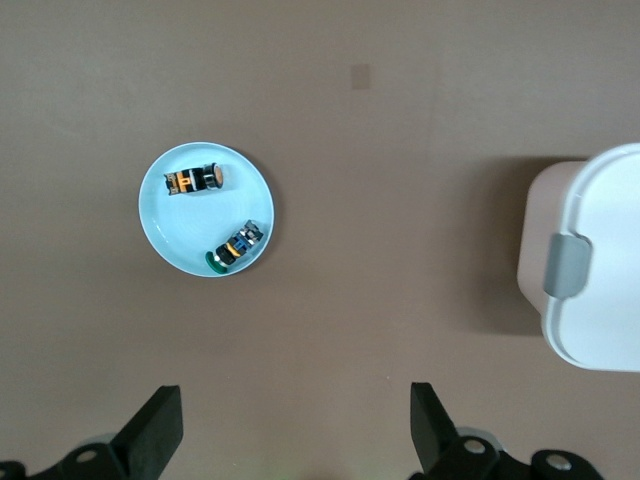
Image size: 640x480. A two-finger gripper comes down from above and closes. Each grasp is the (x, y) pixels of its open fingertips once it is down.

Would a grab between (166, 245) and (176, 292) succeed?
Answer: No

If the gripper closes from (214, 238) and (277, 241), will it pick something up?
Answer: Yes

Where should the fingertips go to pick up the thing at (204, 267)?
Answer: [[221, 233], [244, 274]]

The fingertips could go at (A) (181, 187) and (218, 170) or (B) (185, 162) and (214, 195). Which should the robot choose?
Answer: B

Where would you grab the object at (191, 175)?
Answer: [[192, 160], [203, 197]]

